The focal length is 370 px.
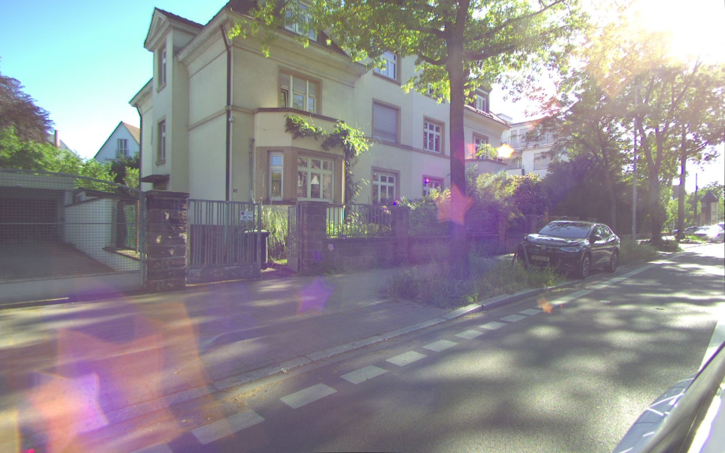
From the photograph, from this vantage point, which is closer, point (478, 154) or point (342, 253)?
point (342, 253)

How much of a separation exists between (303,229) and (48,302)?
502 cm

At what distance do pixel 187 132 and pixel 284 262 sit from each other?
29.5 feet

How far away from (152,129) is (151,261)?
13.5m

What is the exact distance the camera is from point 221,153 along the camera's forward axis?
13.7 metres

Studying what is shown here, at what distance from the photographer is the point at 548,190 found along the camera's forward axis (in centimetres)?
2797

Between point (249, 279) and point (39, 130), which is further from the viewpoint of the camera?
point (39, 130)

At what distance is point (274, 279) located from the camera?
328 inches

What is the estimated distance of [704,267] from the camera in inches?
510

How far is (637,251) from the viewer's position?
1535 cm

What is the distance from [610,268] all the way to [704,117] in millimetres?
27908

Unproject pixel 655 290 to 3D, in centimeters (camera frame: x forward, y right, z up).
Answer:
(872, 693, -152)

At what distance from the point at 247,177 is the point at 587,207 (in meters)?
23.5

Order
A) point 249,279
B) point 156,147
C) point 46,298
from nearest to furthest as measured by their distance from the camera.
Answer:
point 46,298 < point 249,279 < point 156,147

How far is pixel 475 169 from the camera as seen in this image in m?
22.9

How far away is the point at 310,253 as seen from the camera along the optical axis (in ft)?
30.4

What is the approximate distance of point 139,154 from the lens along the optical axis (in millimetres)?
21936

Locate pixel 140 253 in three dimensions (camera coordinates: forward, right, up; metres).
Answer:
(7.89, -4.56, -0.64)

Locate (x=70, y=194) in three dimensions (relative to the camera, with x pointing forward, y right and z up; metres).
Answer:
(17.96, -13.76, 1.29)

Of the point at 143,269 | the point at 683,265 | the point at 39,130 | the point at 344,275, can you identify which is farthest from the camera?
the point at 39,130

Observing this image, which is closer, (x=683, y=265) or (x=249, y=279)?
(x=249, y=279)

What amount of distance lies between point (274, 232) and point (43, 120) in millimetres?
42104

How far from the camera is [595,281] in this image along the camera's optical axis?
10.2m
